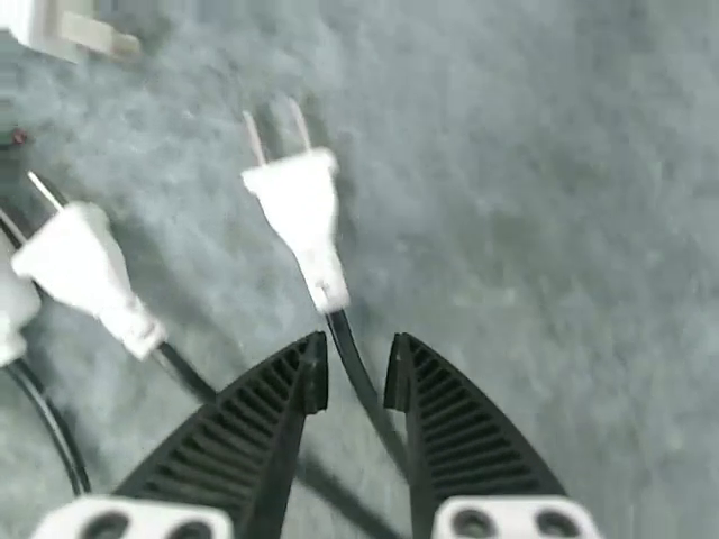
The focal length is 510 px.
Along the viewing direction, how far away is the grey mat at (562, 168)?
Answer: Around 14.9 cm.
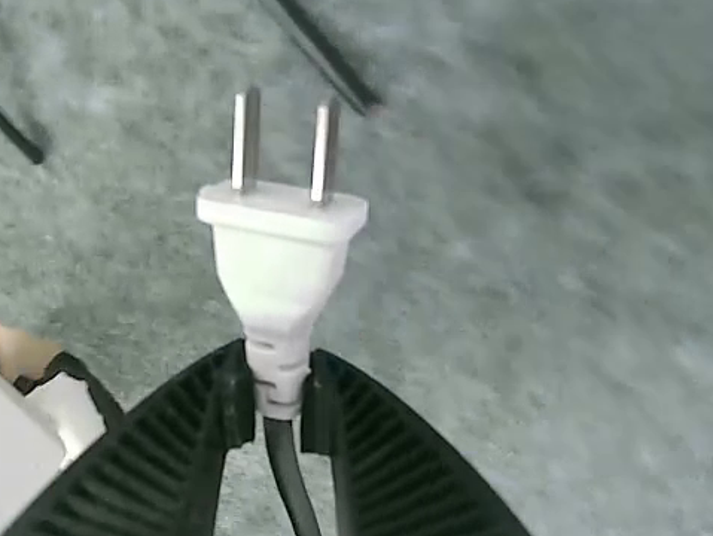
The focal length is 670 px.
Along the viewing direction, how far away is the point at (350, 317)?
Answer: Around 19.2 cm.
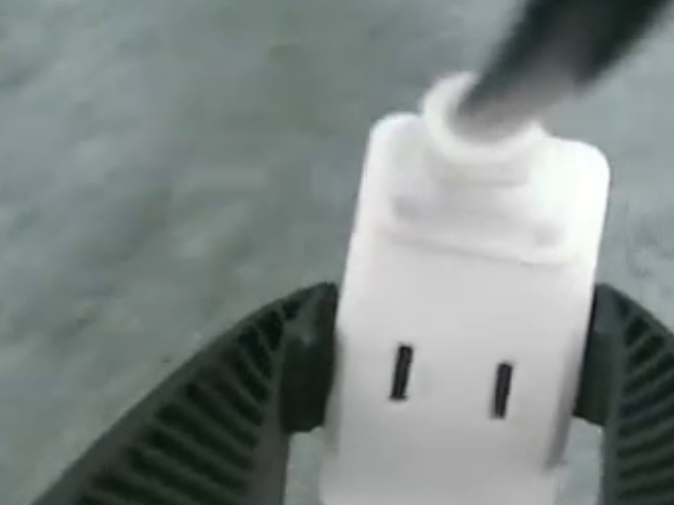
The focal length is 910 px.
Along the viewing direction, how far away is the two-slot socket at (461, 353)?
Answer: Around 12.1 cm.
